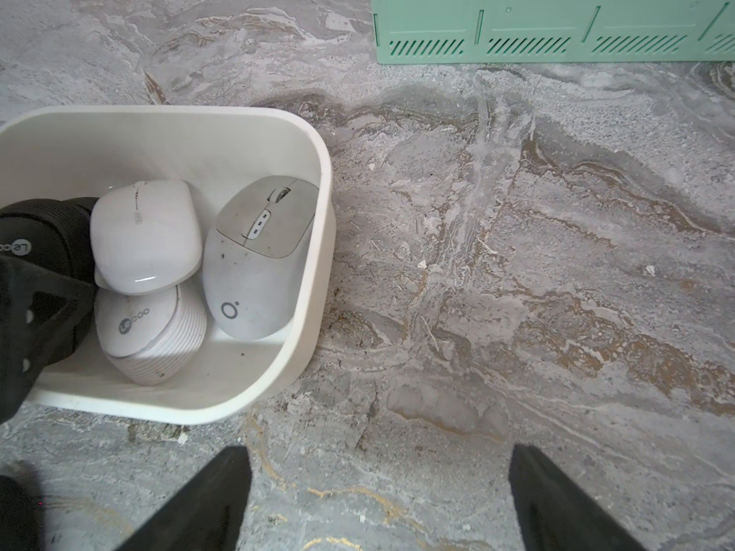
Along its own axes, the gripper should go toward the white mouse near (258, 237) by 77 millimetres left and 17 millimetres up.
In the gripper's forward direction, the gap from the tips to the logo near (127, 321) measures 102 millimetres.
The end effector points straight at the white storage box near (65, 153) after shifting 233 millimetres left and 55 millimetres up.
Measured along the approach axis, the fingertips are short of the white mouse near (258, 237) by 127 millimetres.
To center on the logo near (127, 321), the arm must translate left.
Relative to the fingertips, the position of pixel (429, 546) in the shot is lower.
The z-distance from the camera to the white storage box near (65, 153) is 240 millimetres.
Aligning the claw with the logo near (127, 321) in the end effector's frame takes 155 millimetres left and 24 millimetres down.
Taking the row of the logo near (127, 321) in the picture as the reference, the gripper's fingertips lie below it.
